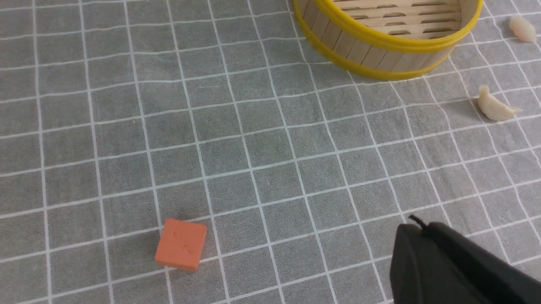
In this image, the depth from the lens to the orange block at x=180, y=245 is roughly 31.8 centimetres.
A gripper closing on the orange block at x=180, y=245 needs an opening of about 3.6 centimetres.
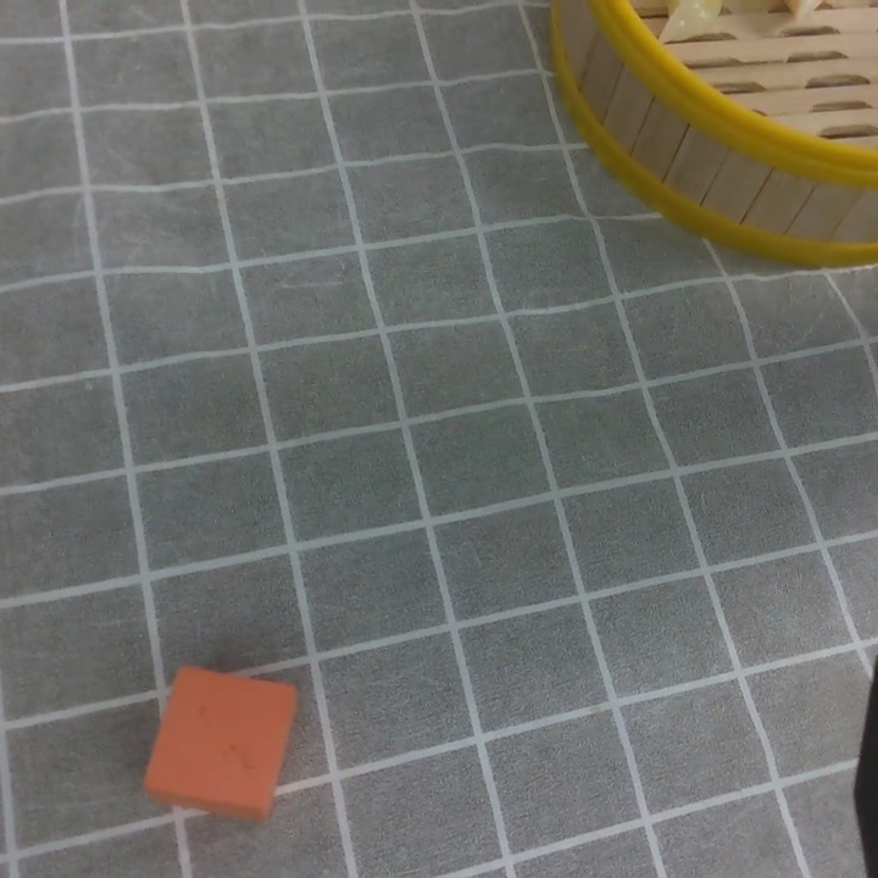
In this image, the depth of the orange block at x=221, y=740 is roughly 31.7 centimetres.
